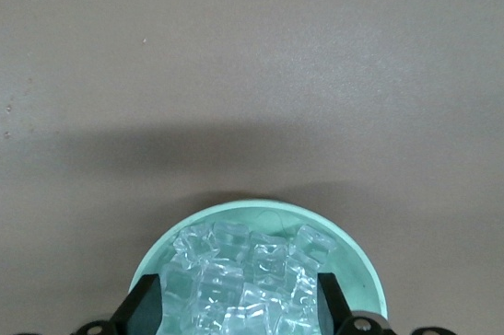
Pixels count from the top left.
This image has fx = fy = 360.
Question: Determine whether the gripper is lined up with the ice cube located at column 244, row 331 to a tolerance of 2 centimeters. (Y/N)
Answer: N.

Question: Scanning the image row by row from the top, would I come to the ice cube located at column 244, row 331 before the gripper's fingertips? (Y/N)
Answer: N.

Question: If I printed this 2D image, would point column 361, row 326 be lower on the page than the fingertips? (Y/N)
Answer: Y.

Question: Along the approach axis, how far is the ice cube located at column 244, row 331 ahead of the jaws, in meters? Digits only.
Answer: 0.048

